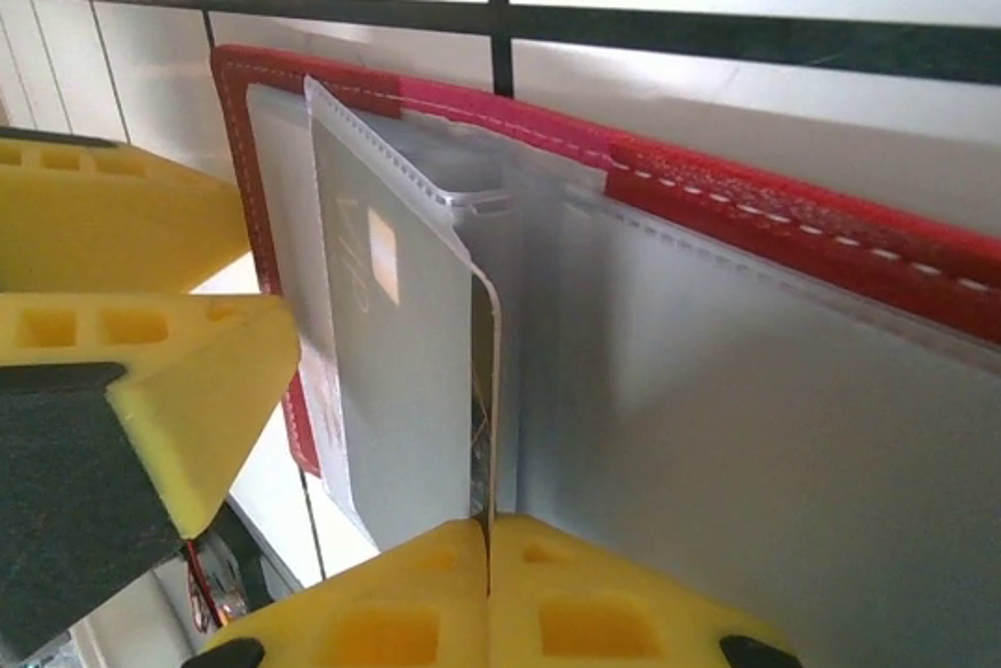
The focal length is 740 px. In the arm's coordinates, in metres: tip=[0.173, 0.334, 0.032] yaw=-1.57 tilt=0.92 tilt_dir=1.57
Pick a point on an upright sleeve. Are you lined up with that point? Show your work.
Upright sleeve: at (407, 374)
Going straight down, the gripper lands at: (579, 502)
Gap right in the image ≈ -0.025 m
Gap up in the image ≈ 0.013 m
Image right, in the arm's axes = (cos(yaw), sin(yaw)) = (cos(-1.57), sin(-1.57)) = (0.001, -1.000)
Image up, in the arm's axes = (-sin(yaw), cos(yaw)) = (1.000, 0.001)
Move = gap right × image right + gap up × image up = -0.025 × (0.001, -1.000) + 0.013 × (1.000, 0.001) = (0.013, 0.025) m
New position = tip + move = (0.173, 0.334) + (0.013, 0.025) = (0.186, 0.359) m
Distance to move = √(0.013² + 0.025²) = 0.028 m
Lined up (within 0.02 m)? 0.028 ≥ 0.02, so no
